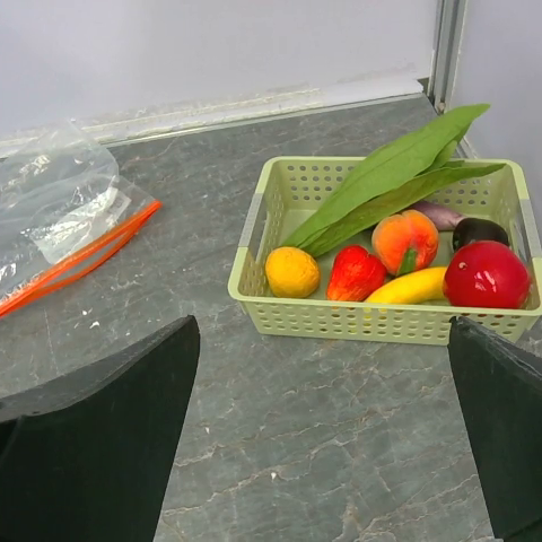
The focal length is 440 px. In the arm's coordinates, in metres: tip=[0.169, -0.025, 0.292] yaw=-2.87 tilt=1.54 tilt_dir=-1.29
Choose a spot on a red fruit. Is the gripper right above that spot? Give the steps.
Red fruit: pixel (487, 276)
Where the gripper would land: (357, 492)
Gap right in the image ≈ 0.126 m
Gap up in the image ≈ 0.158 m
Image right, in the arm's axes = (cos(yaw), sin(yaw)) = (cos(-2.87), sin(-2.87)) = (-0.963, -0.268)
Image up, in the arm's axes = (-sin(yaw), cos(yaw)) = (0.268, -0.963)
Move = gap right × image right + gap up × image up = 0.126 × (-0.963, -0.268) + 0.158 × (0.268, -0.963) = (-0.079, -0.186) m
New position = tip + move = (0.169, -0.025) + (-0.079, -0.186) = (0.090, -0.211) m
Distance to move = √((-0.079)² + (-0.186)²) = 0.202 m
Lined up (within 0.02 m)? 0.202 ≥ 0.02, so no
